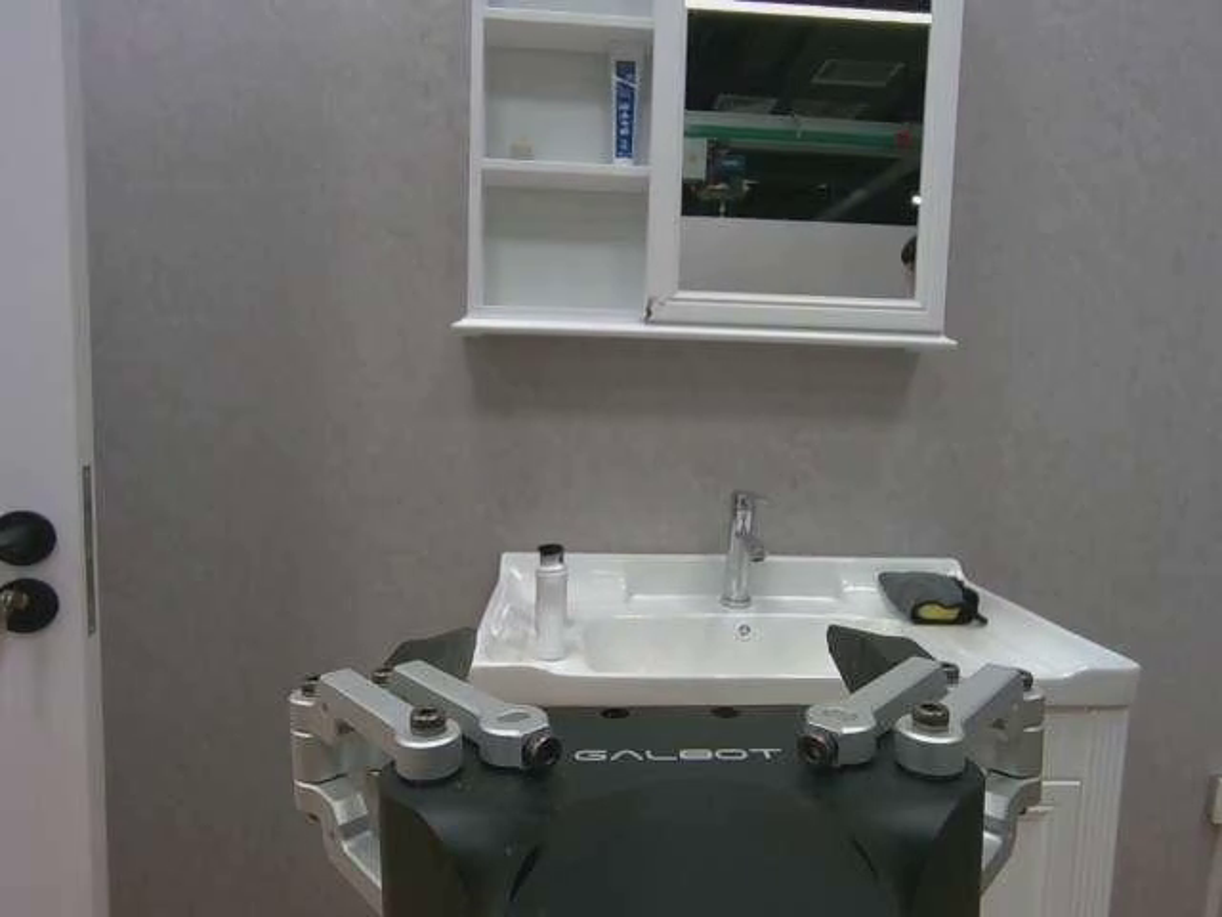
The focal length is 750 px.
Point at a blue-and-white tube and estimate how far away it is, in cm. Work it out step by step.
Pixel: (625, 107)
Opposite edges: (628, 46), (628, 163)
Size in pixels = 163 - 46 = 117 px
Actual size: about 17.5 cm
Depth = focal length * actual size / size in pixels = 750 * 17.5 / 117 = 112.2 cm
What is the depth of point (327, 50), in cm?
119.2
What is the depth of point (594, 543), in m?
1.301
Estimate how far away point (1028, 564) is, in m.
1.357
